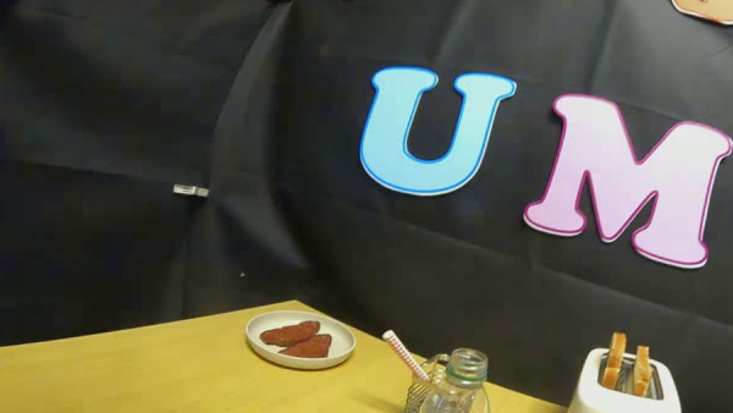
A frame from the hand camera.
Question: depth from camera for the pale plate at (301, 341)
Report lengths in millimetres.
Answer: 689 millimetres.

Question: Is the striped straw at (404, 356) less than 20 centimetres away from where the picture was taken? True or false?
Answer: False.

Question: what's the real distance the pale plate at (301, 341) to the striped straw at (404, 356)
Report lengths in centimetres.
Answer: 30.4 centimetres.

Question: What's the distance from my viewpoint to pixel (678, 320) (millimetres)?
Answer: 495 millimetres.

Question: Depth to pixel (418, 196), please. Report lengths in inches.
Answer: 31.9 inches.

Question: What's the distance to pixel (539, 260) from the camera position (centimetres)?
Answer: 65.2 centimetres.

